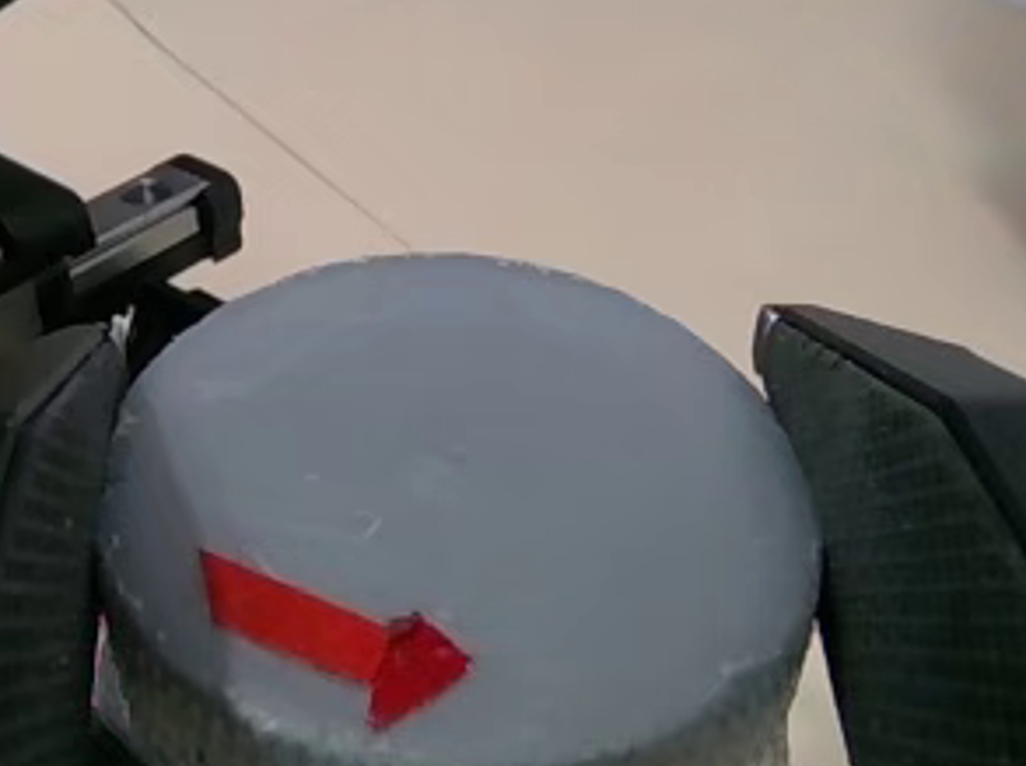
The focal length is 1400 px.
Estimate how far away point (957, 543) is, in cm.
7.2
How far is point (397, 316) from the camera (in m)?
0.105
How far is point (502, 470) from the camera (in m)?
0.092
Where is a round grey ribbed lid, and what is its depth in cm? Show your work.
Location: (488, 449)
Edge pixels: (106, 564), (817, 564)
Span in pixels = 817 - 106 = 711 px
Real span: about 4.5 cm
Distance from the camera = focal length * real span / span in pixels = 1400 * 4.5 / 711 = 8.9 cm
